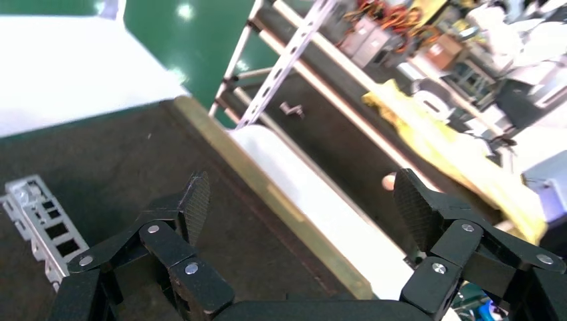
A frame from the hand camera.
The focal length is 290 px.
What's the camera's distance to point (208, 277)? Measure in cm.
8.2 cm
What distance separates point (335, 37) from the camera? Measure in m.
1.223 m
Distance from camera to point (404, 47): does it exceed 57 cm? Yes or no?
Yes
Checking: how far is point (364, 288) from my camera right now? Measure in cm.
44.0 cm
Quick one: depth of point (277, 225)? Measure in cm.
44.5 cm
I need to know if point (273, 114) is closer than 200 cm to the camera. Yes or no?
Yes
